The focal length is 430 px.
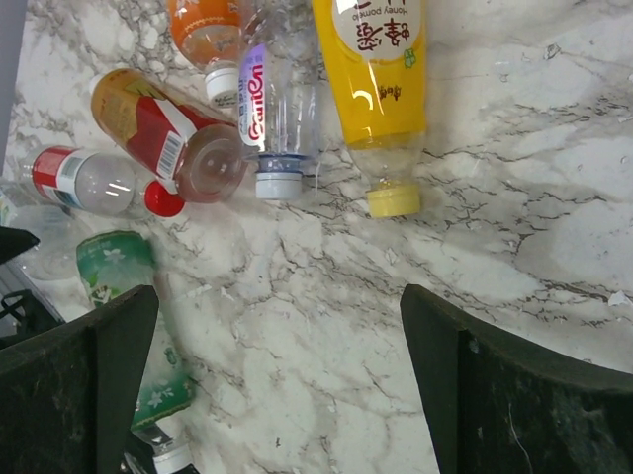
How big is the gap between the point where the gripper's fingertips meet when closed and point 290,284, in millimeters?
185

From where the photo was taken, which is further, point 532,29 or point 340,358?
point 340,358

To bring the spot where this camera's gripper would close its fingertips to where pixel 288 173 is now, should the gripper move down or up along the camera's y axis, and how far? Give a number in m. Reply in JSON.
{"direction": "up", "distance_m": 0.062}

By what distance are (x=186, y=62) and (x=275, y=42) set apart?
0.503 ft

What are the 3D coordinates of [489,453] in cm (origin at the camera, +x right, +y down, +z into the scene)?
(3.4, 4.3, 8.5)

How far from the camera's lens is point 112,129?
34.7 cm

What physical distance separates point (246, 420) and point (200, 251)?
15.3 centimetres

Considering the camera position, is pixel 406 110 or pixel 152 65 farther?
pixel 152 65

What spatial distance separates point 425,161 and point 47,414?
24.1 cm

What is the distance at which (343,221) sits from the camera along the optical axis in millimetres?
305

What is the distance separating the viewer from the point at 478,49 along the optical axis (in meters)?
0.253

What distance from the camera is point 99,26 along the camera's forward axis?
466mm

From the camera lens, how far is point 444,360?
109mm

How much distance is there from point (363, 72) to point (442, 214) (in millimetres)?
98

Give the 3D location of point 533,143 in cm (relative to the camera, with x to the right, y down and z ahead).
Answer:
(11.9, -5.1, 24.0)

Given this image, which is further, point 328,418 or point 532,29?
point 328,418

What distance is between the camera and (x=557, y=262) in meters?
0.235

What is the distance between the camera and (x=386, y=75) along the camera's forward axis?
23.1 centimetres

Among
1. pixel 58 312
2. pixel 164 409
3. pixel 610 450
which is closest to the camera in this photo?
pixel 610 450

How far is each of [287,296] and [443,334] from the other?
0.767 ft

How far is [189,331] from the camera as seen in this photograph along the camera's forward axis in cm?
39.9

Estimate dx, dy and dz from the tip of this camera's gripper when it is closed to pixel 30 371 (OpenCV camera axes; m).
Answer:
(-0.040, 0.006, -0.072)

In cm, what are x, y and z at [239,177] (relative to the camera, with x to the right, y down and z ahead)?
(-6.4, -4.9, 35.2)

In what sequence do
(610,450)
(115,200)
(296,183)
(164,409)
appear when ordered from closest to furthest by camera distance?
(610,450) < (296,183) < (164,409) < (115,200)

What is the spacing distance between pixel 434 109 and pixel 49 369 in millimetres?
248

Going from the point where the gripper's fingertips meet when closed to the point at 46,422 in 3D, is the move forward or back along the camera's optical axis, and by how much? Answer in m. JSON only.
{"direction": "back", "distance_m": 0.067}

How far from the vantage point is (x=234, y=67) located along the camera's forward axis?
1.001 ft
